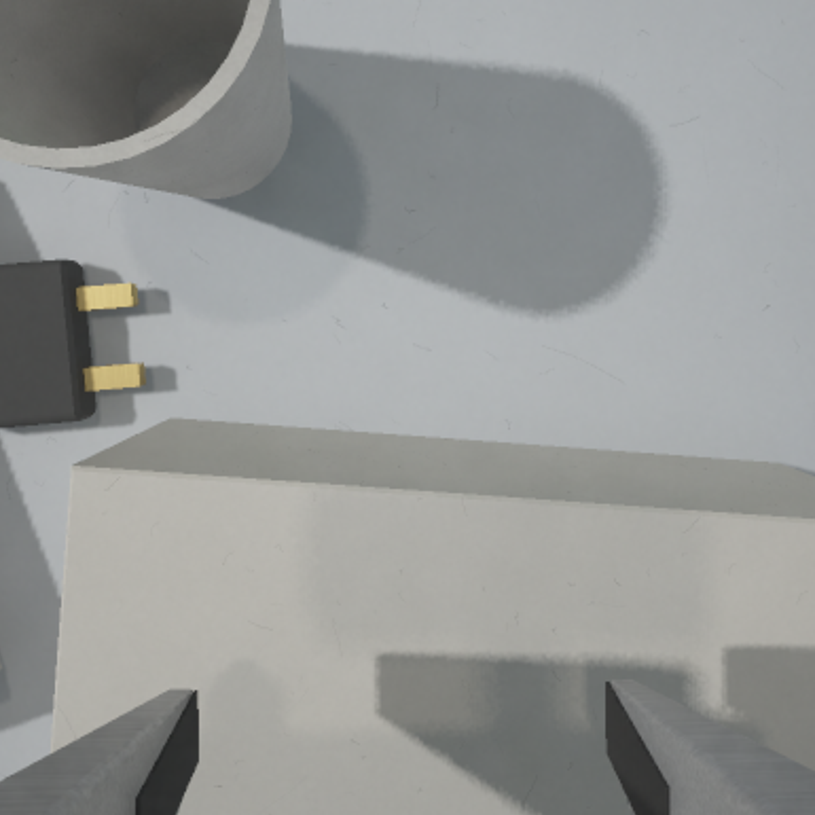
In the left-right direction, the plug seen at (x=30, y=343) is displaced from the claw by ten centimetres left.
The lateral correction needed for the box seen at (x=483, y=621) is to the right.
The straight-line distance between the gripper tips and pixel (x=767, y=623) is eight centimetres.
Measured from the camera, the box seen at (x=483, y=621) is fifteen centimetres away.
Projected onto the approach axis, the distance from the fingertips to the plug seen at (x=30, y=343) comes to nine centimetres.
